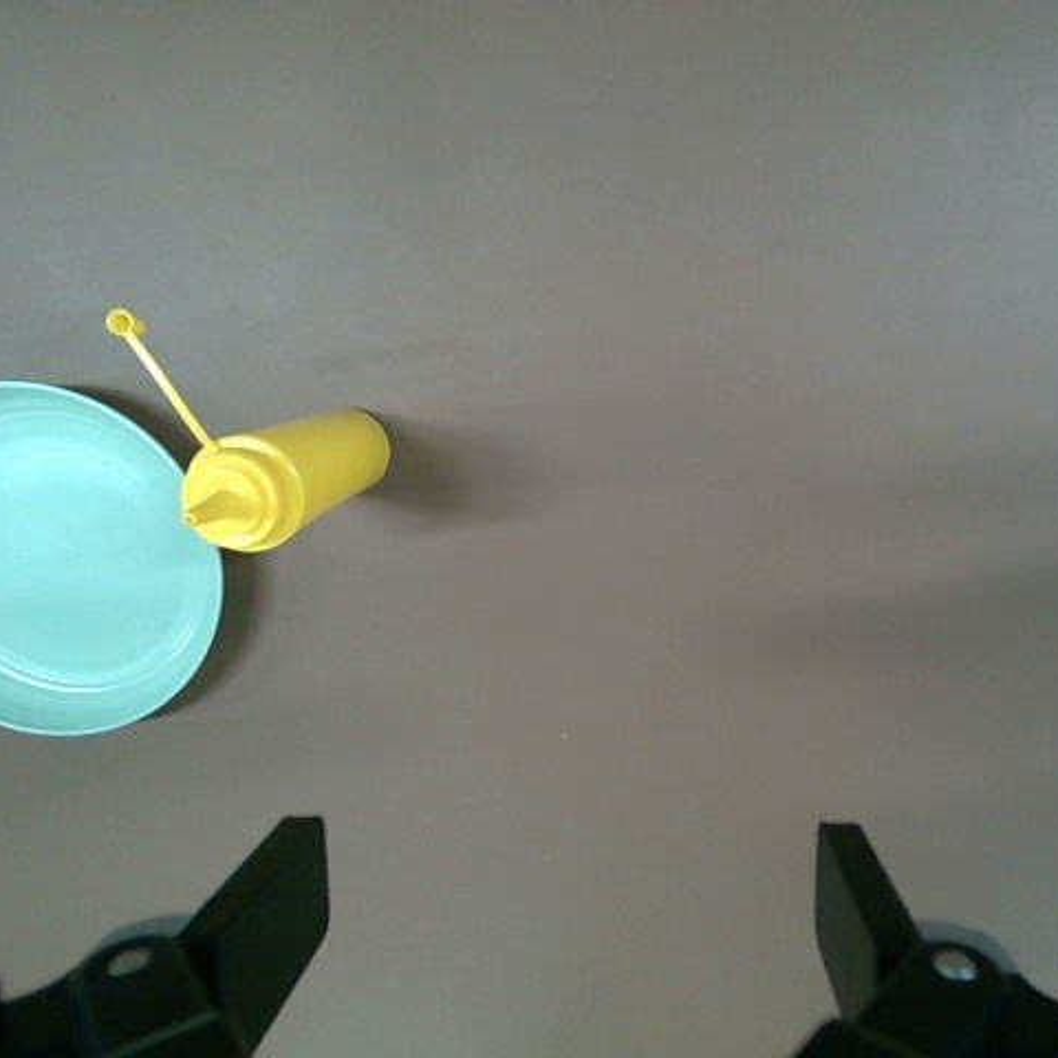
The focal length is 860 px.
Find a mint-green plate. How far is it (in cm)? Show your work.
Position in the image: (73, 596)
Edge pixels: (73, 393), (73, 735)
Apparent size = 735 - 393 = 342 px
Actual size ≈ 19.3 cm
Depth = focal length * actual size / apparent size = 860 * 19.3 / 342 = 48.5 cm
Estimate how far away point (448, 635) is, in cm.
49.5
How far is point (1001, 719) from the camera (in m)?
0.509
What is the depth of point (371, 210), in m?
0.445
